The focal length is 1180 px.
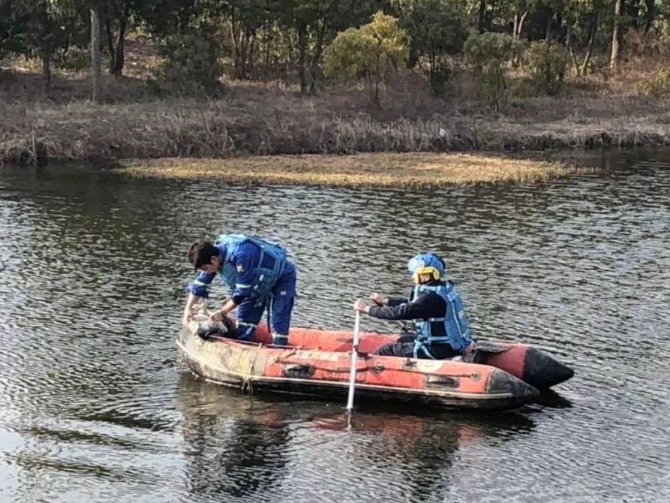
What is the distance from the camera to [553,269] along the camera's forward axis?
23.2 metres

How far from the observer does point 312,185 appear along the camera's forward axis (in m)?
34.8

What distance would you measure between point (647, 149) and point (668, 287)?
25233 mm

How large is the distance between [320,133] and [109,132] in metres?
7.58

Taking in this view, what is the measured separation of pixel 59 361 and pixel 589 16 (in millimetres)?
51374

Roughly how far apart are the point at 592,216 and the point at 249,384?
16.4m

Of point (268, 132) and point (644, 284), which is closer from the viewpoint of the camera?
point (644, 284)

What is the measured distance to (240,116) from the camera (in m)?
43.8

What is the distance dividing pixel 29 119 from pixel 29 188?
809cm

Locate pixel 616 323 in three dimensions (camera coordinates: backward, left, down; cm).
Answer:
(-1918, -459, 117)

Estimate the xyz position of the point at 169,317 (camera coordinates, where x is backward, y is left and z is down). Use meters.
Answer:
(-19.28, 2.71, 1.09)

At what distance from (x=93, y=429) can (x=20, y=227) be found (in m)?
14.4

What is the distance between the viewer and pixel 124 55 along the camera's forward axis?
194 feet

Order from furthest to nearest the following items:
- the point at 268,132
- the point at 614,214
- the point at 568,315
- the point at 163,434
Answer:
the point at 268,132, the point at 614,214, the point at 568,315, the point at 163,434

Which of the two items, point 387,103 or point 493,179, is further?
point 387,103

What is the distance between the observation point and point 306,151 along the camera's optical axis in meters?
42.4

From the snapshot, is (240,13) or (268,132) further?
(240,13)

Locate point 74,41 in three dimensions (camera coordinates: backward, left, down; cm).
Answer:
(-5045, 1114, -897)

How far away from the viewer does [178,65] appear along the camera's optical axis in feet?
162

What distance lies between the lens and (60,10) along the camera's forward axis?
45080 millimetres

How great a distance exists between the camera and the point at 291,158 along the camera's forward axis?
132 ft

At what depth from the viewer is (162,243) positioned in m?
25.9

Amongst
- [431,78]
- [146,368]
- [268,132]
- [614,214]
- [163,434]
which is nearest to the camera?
[163,434]
